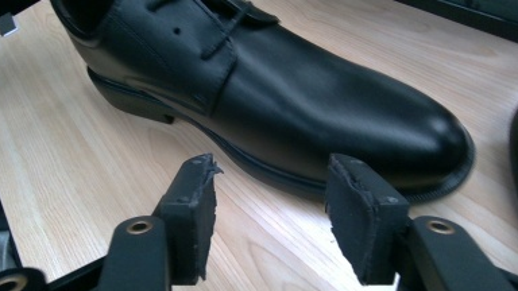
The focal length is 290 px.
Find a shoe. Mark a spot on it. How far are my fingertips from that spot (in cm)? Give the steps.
Where the fingertips would meet: at (270, 178), depth ≈ 11.2 cm
Shoe: at (197, 61), depth ≈ 16.0 cm
Ahead = object depth − fingertip depth = 16.0 − 11.2 = 4.8 cm
Right of the fingertips ≈ -3.6 cm
Down from the fingertips ≈ -6.1 cm
Total distance = √(ahead² + right² + down²) = √(4.8² + (-3.6)² + (-6.1)²) = 8.6 cm
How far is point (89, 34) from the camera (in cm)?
17.5
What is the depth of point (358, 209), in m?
0.079
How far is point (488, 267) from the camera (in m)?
0.055
